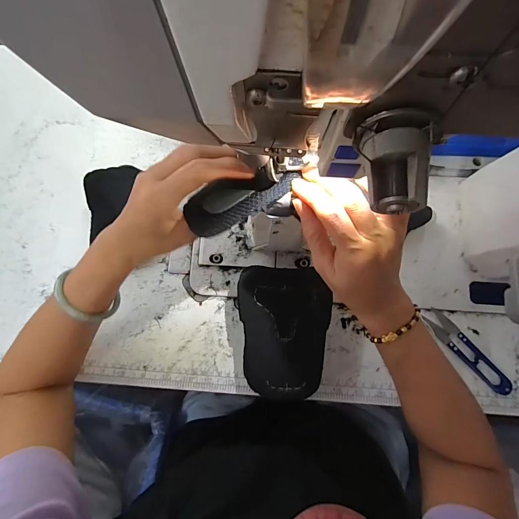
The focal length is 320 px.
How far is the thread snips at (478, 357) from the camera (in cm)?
38.3
